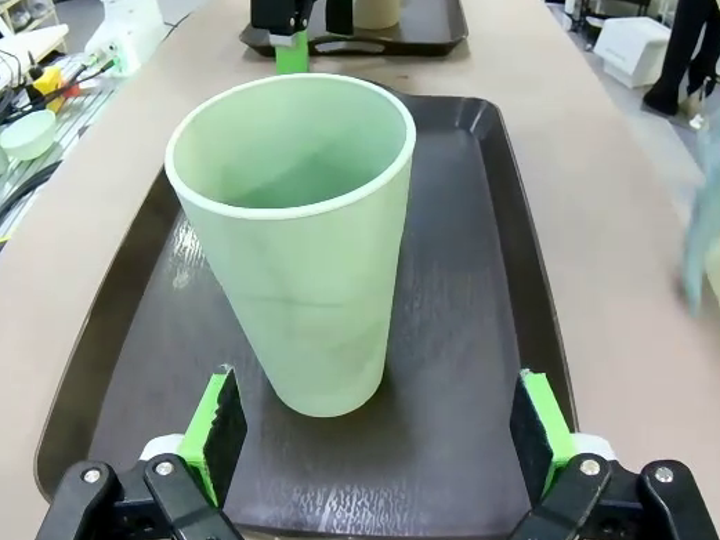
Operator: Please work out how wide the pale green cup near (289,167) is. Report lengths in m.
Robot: 0.071 m.
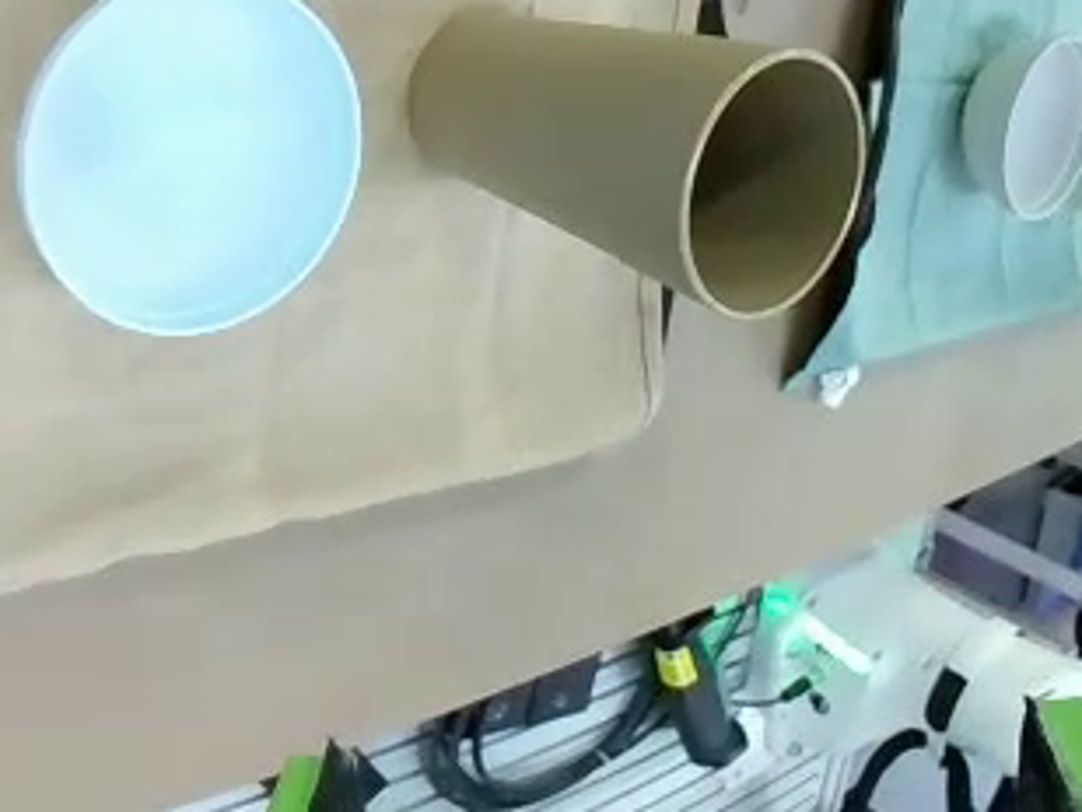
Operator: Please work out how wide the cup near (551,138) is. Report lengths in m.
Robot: 0.070 m.
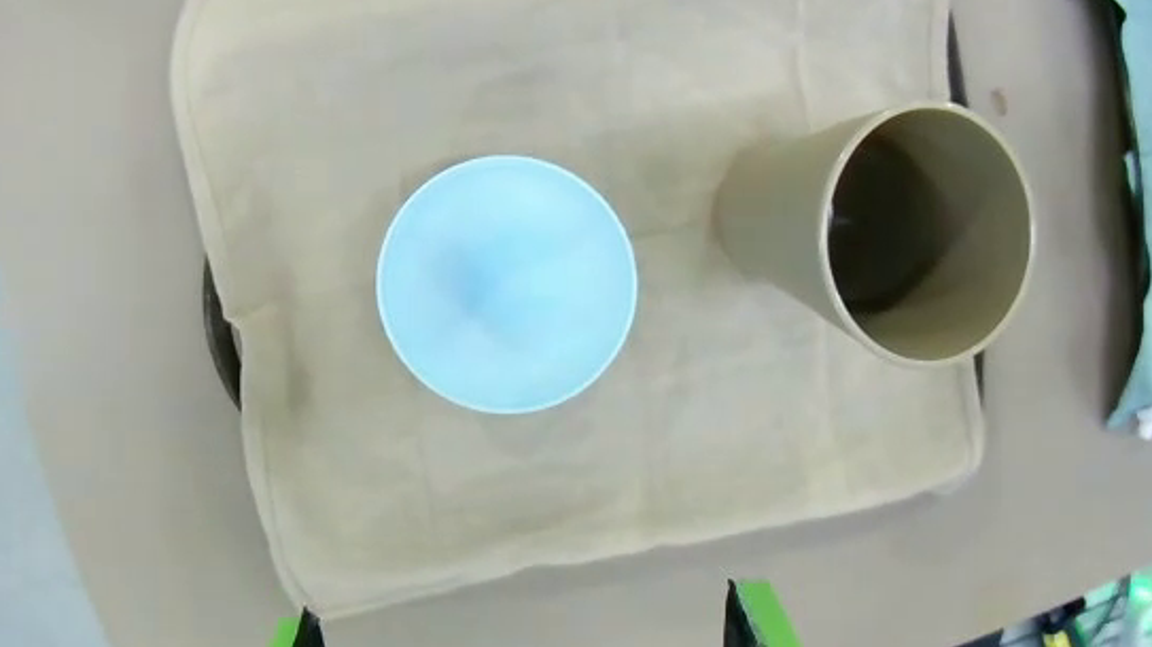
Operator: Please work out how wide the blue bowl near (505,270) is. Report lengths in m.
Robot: 0.117 m.
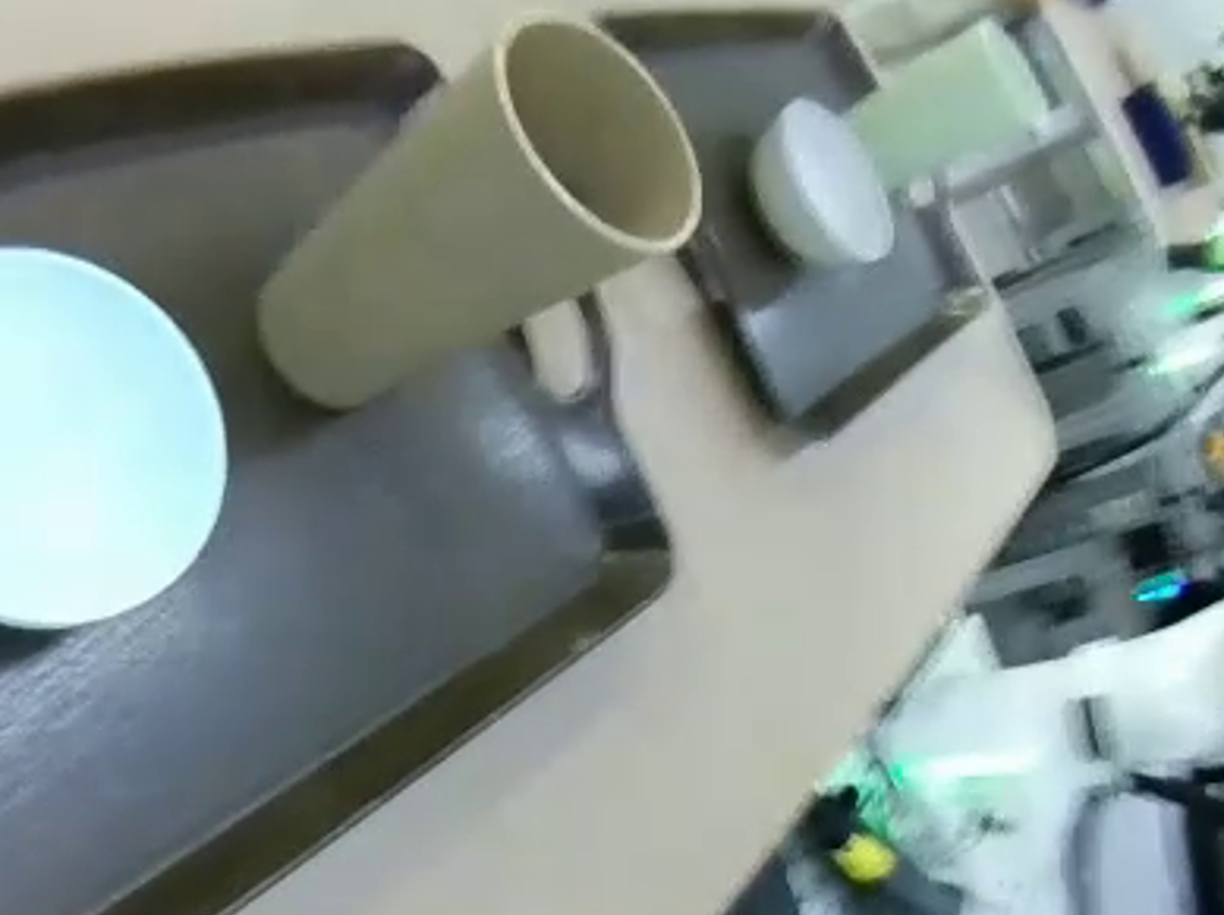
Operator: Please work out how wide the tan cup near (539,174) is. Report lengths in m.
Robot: 0.077 m.
